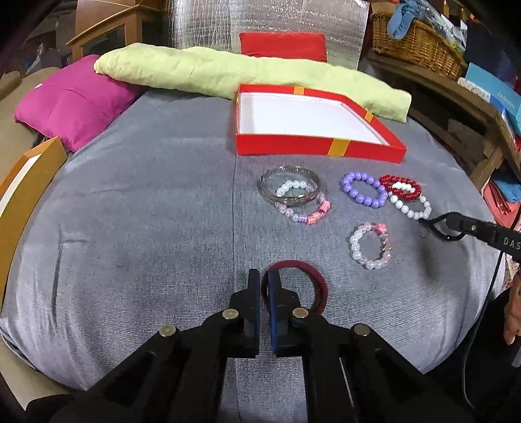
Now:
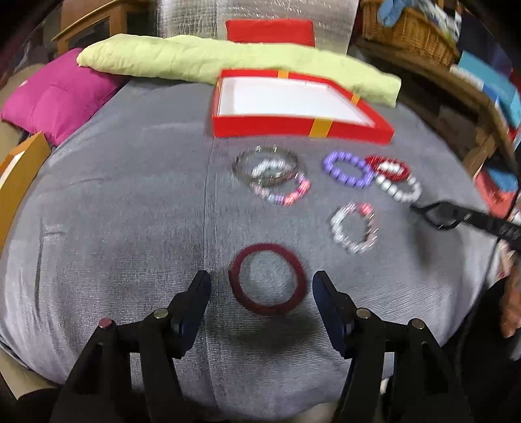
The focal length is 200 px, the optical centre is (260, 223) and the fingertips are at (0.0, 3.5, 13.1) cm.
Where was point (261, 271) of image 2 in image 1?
[287, 286]
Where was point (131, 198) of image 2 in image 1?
[156, 211]
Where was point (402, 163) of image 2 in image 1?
[414, 182]
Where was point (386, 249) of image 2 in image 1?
[399, 265]
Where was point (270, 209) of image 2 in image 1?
[294, 227]
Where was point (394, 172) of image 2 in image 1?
[406, 191]
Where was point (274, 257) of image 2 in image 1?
[300, 273]
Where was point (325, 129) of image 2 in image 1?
[342, 149]
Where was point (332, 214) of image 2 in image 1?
[351, 233]
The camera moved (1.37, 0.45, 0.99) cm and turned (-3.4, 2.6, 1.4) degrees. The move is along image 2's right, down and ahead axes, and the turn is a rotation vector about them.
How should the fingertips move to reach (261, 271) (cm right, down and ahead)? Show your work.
In image 1: (287, 286)
Lens distortion: small
Without the rotation = (287, 286) rotated by (3.4, -2.6, -1.4) degrees = (279, 272)
Parallax in x = 279 − 261 = 18 px
Pixels from centre = 279 − 260 = 19 px
Depth = (focal length × move right − pixels from centre × move ahead) / parallax = (200 × 1.37 − 19 × 0.99) / 18 = (274 − 18.81) / 18 = 255.19 / 18 = 14.2 cm
Right of the camera = (x − centre x) × depth / focal length = (261 − 260) × 14.2 / 200 = 0.1 cm
Down from the camera = (y − centre y) × depth / focal length = (271 − 223) × 14.2 / 200 = 3.4 cm
Offset = (right, down, depth) − fingertips = (0.1, 3.4, 14.2) − (0.0, 3.5, 13.1) = (0.1, -0.1, 1.1) cm
Between the fingers? maybe
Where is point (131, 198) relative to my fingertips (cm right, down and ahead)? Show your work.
In image 1: (156, 211)
Lens distortion: too large to triangulate
Estimated depth ≈ 15.6 cm
Right of the camera ≈ -11.8 cm
Down from the camera ≈ -2.3 cm
Offset = (right, down, depth) − fingertips = (-11.8, -2.3, 15.6) − (0.0, 3.5, 13.1) = (-11.8, -5.8, 2.5) cm
Between the fingers? no
